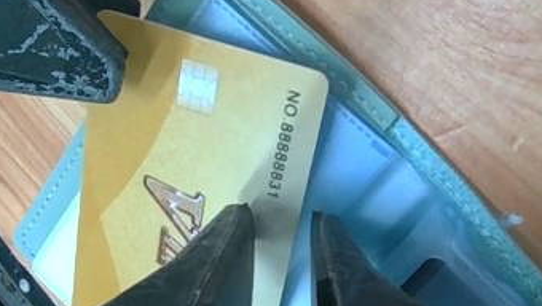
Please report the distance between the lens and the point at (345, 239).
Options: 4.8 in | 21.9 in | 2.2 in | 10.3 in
4.8 in
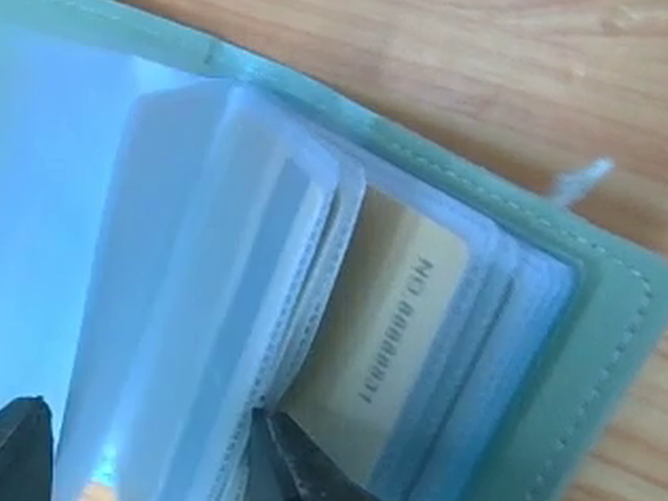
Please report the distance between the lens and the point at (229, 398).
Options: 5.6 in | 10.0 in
5.6 in
